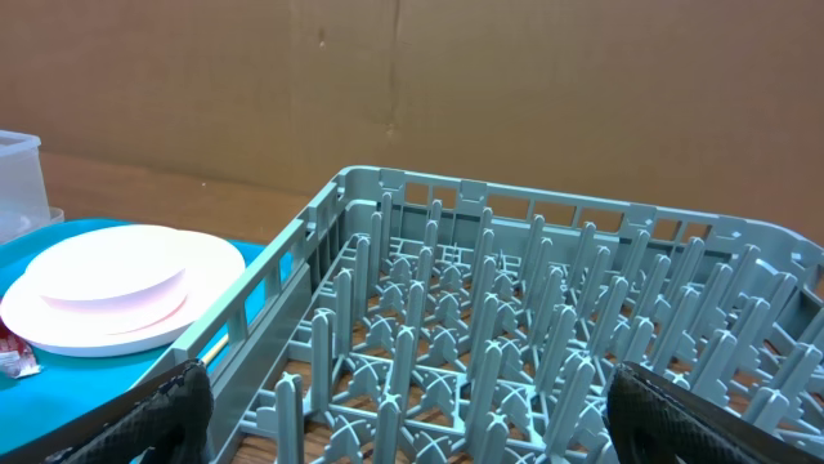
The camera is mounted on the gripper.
Give me the depth of the grey dish rack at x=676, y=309. Report lengths in centimetres. ~32.3 centimeters
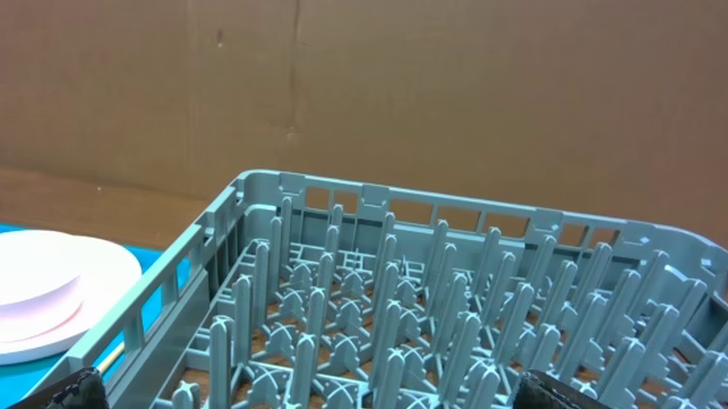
Give me the depth of the grey dish rack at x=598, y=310. Report lengths in centimetres. ~31.5 centimeters
